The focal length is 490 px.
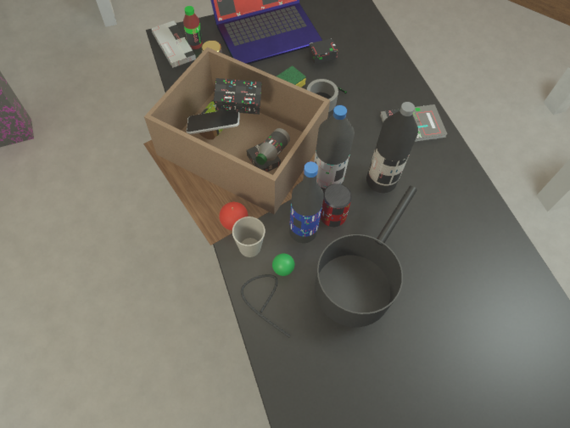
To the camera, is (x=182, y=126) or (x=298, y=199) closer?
(x=298, y=199)

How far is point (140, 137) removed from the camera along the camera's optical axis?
250.3 centimetres

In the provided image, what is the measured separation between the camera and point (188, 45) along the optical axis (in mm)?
1640

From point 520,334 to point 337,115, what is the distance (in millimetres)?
693

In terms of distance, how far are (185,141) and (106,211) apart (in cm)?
117.1

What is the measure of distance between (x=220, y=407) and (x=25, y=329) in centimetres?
87.0

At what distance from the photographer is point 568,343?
121.2 centimetres

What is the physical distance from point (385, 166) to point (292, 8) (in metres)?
0.793

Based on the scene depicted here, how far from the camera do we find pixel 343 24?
5.696 ft

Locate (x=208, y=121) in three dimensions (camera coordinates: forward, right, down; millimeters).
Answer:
(1389, -216, -262)

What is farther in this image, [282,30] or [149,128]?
[282,30]

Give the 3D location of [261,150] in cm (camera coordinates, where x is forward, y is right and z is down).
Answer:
(136.8, -6.5, -17.5)

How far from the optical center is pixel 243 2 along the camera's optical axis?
170.1 cm

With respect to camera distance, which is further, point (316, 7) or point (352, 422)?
point (316, 7)

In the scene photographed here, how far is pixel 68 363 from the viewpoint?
6.418 feet

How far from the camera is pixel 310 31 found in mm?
1697

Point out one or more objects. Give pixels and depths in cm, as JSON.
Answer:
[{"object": "can", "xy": [335, 205], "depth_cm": 125.4}, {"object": "bottle", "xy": [306, 206], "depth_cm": 115.6}, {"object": "ball", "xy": [283, 264], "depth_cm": 123.2}, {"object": "laptop", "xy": [263, 28], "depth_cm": 169.9}]

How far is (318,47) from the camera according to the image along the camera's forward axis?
1.626m
